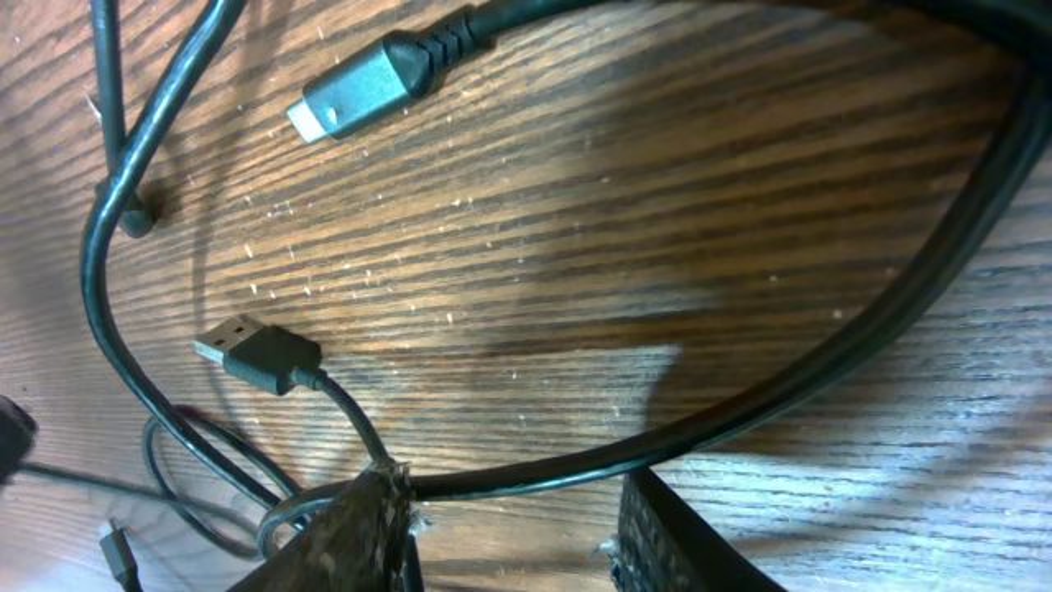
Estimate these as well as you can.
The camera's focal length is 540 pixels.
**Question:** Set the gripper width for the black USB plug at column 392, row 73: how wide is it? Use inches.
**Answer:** 0.4 in.

